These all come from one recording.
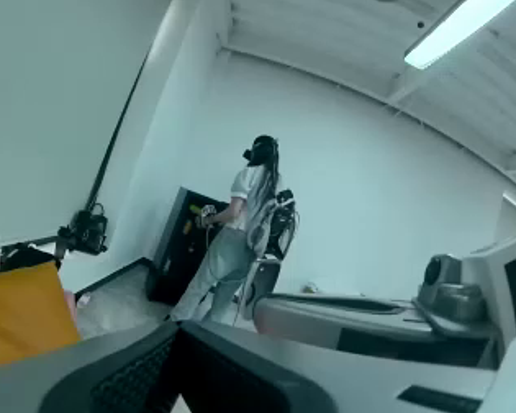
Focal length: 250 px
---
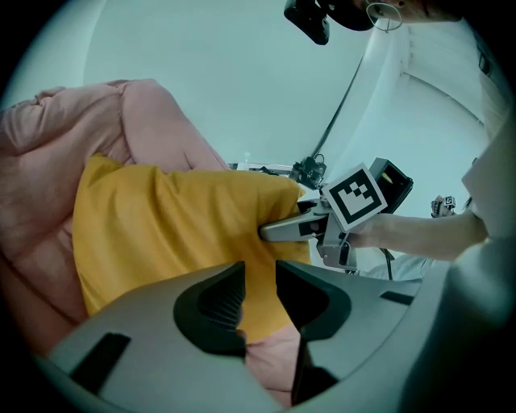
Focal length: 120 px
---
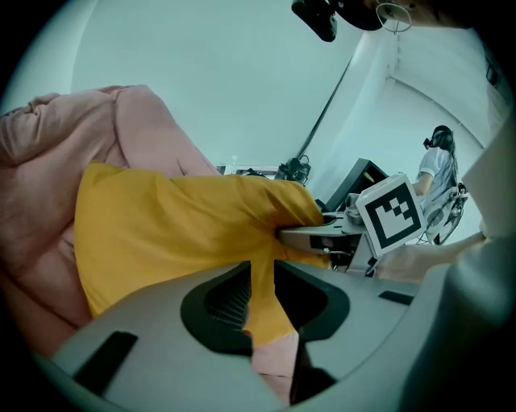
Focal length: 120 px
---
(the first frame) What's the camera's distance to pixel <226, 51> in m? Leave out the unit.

2.36

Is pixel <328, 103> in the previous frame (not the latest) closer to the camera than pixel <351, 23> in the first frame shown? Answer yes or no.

Yes.

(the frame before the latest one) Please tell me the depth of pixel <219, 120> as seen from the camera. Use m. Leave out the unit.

0.51

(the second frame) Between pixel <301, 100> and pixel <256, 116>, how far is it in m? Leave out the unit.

0.35

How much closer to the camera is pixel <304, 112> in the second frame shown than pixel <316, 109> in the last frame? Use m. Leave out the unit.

0.16

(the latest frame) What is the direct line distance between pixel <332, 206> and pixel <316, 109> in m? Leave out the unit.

1.18

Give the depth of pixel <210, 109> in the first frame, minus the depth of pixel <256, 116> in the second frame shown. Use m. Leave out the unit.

1.81

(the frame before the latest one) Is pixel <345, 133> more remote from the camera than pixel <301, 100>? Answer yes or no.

Yes.

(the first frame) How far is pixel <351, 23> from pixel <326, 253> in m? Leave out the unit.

2.08

